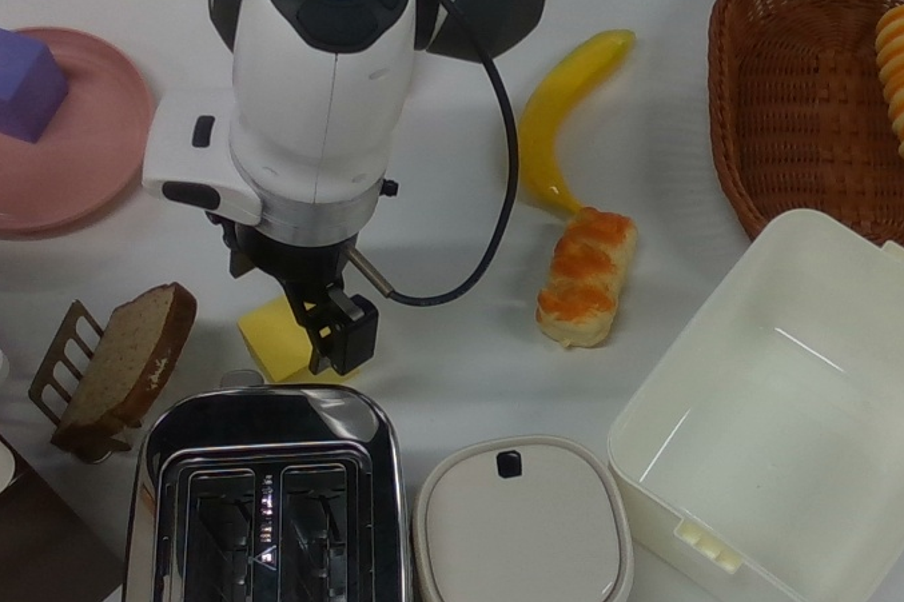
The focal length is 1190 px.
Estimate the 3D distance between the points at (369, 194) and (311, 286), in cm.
10.6
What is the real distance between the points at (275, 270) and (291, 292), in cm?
4.4
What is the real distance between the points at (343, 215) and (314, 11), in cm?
14.5
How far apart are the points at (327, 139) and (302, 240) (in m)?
0.096
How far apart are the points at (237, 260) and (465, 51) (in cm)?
24.3
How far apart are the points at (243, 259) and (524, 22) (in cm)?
28.6
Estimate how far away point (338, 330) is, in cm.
73.8
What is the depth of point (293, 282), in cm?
72.1
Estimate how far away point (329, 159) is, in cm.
60.2
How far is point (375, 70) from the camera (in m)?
0.553
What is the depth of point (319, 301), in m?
0.745
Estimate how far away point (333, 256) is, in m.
0.710
